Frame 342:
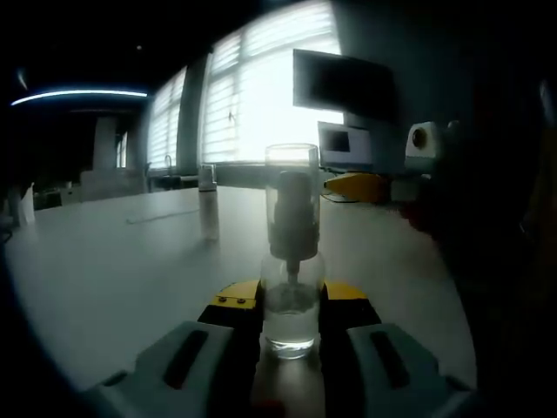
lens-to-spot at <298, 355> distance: 85 mm
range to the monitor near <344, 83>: 787 mm
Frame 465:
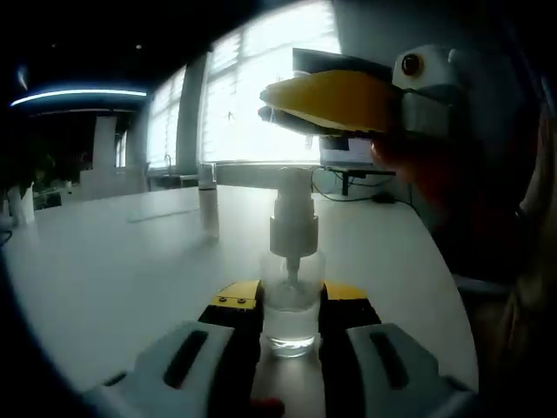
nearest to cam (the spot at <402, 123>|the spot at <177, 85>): The spot at <402, 123>
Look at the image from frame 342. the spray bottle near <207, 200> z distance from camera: 261 mm
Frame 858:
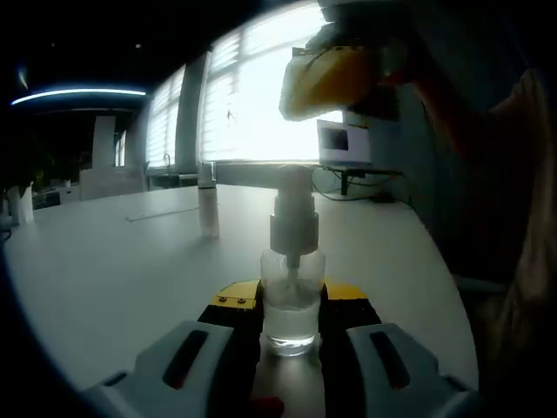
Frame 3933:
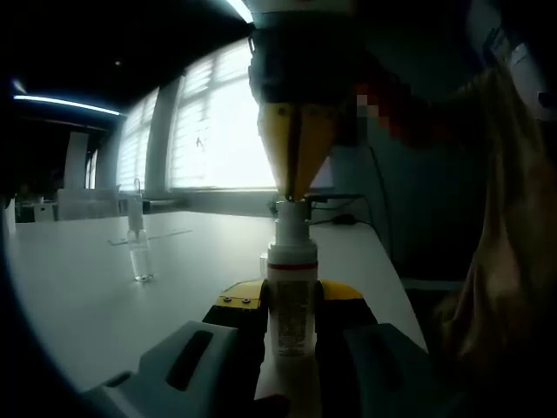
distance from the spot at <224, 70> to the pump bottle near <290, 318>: 2297 mm
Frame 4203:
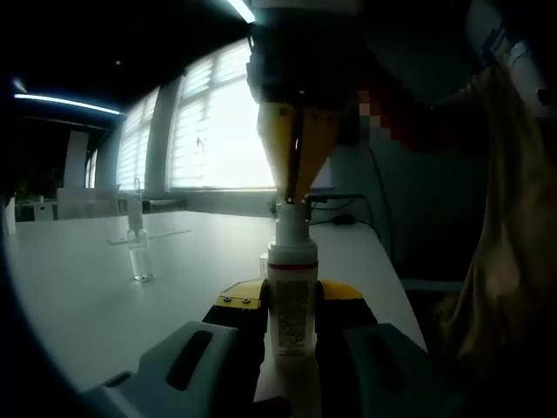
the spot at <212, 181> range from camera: 1624 mm
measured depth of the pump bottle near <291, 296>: 92 mm
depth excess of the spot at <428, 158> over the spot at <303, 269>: 870 mm
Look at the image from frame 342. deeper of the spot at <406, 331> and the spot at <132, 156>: The spot at <132, 156>
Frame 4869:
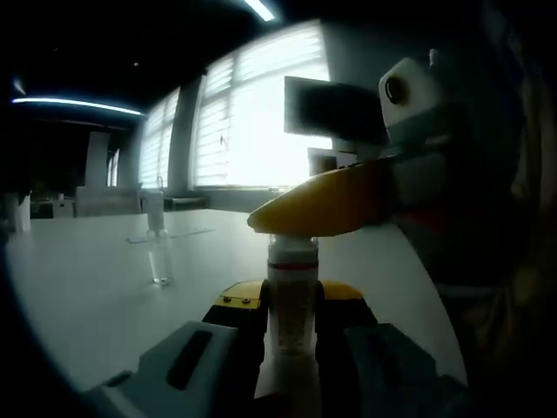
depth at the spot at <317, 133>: 915 mm
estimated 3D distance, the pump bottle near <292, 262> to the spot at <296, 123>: 920 mm
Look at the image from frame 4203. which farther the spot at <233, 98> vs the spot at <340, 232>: The spot at <233, 98>
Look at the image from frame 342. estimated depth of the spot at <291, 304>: 81 mm
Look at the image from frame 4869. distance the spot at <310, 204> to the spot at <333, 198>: 11 mm
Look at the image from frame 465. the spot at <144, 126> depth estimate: 3152 mm
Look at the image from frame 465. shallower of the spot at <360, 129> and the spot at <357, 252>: The spot at <360, 129>
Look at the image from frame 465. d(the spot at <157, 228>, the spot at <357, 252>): 363 mm
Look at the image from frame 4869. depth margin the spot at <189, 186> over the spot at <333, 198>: 1962 mm
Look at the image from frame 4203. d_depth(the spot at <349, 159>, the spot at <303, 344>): 1076 mm
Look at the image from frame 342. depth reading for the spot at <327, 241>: 290 mm
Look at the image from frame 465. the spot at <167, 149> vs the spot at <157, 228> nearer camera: The spot at <157, 228>
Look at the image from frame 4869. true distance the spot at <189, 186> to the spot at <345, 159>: 1838 mm
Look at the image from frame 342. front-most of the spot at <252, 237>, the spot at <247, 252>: The spot at <247, 252>
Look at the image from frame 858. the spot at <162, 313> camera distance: 105 mm
